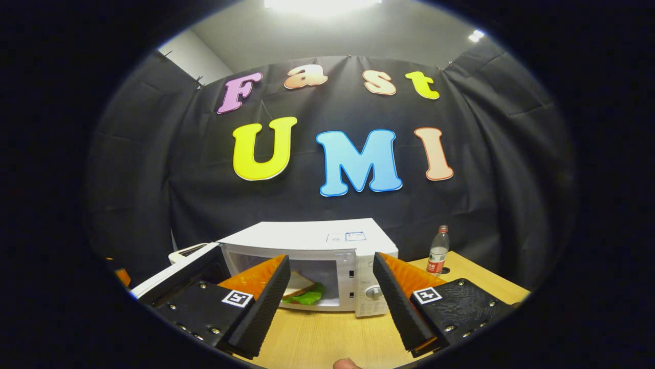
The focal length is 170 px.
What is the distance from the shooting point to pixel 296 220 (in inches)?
24.61

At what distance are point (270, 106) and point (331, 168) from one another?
471 millimetres

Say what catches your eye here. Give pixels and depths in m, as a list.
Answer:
- sandwich (301, 289): 0.341 m
- microwave (312, 256): 0.273 m

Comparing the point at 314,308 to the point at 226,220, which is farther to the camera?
the point at 226,220

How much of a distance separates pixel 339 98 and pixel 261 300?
2.724ft

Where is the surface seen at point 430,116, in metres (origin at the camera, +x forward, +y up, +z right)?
(0.648, 0.413, 0.517)

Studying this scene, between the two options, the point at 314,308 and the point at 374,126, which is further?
the point at 374,126

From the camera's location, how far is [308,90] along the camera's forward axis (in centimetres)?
68.3

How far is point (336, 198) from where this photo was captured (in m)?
0.632

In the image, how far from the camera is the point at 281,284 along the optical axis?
4.19 inches

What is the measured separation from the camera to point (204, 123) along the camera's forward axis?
0.684 metres

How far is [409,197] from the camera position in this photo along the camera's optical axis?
2.040 ft

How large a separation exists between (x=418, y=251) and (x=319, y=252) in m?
0.553

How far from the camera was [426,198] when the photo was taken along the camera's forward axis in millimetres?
616

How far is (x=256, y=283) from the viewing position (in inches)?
3.47

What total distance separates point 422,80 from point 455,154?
557 mm

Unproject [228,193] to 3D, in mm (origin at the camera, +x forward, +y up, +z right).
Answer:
(638, -28, -450)
